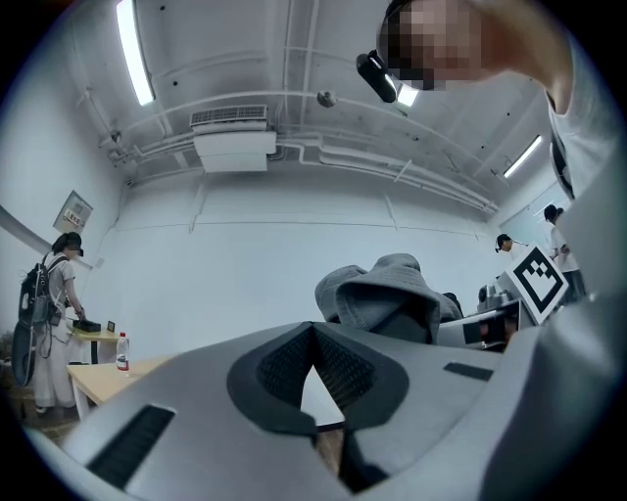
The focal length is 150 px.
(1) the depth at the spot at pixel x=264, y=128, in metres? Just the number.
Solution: 1.37
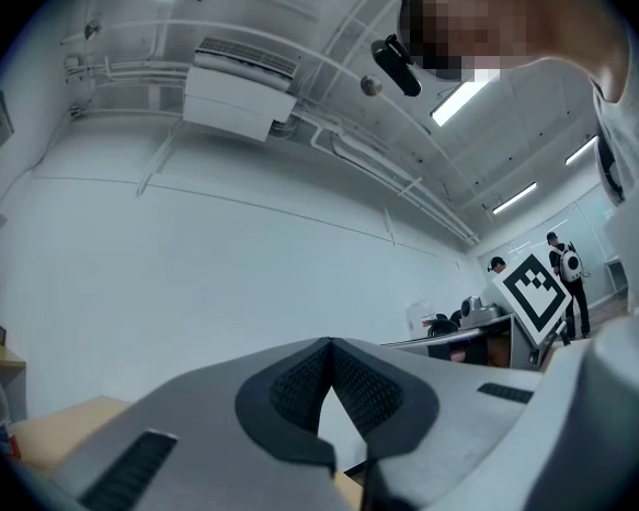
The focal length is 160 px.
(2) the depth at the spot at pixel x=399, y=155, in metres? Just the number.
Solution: 2.07
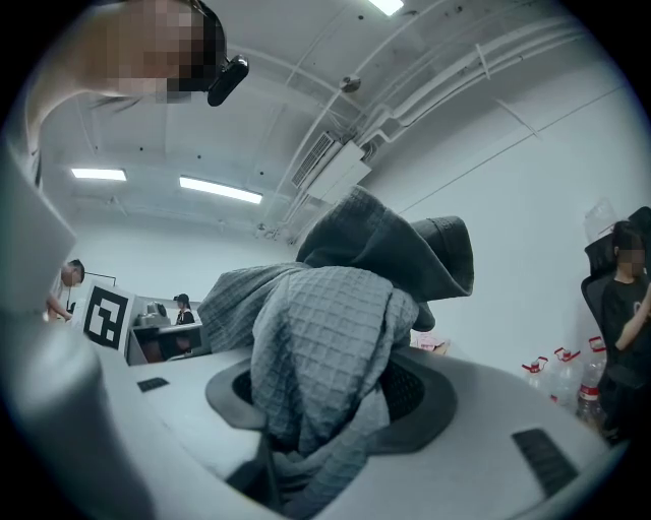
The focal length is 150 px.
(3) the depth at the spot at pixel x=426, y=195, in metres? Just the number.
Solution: 1.45
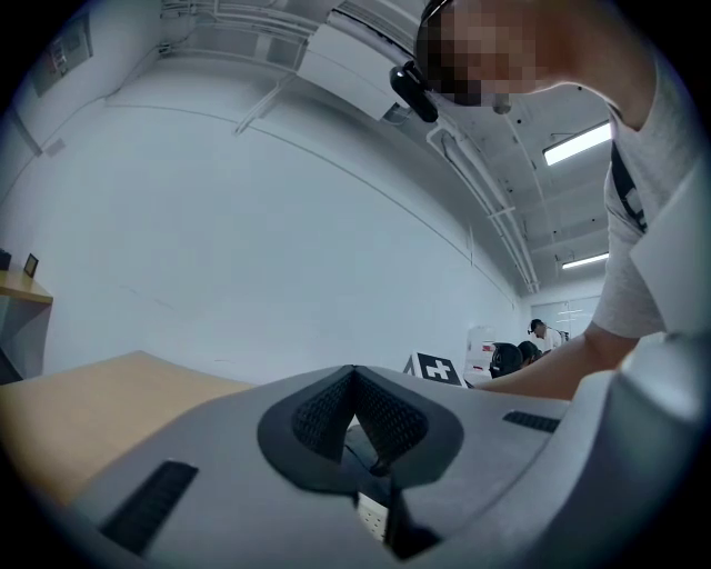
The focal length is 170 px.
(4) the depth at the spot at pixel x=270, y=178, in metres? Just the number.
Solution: 0.84
